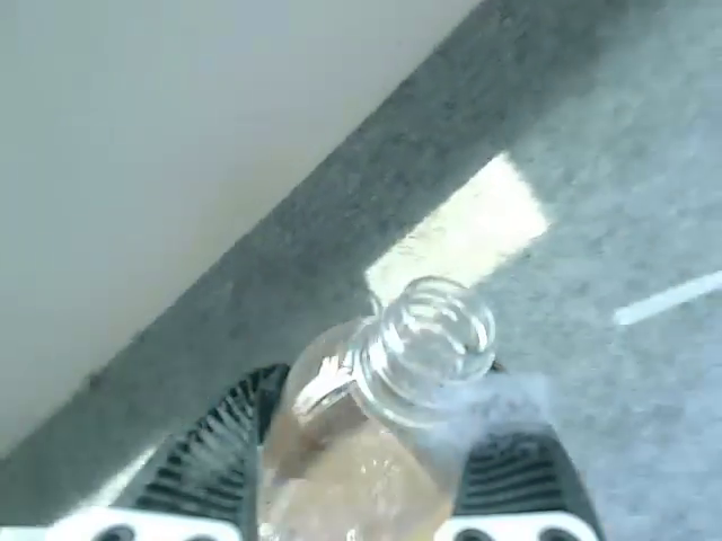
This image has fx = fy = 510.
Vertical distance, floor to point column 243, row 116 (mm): 63
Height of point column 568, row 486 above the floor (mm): 126
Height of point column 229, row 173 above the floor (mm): 42
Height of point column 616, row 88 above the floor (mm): 0
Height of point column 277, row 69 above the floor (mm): 68
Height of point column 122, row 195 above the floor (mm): 83
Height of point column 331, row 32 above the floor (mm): 60
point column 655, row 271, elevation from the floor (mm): 0
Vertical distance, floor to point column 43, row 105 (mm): 147
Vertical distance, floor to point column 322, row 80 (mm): 42
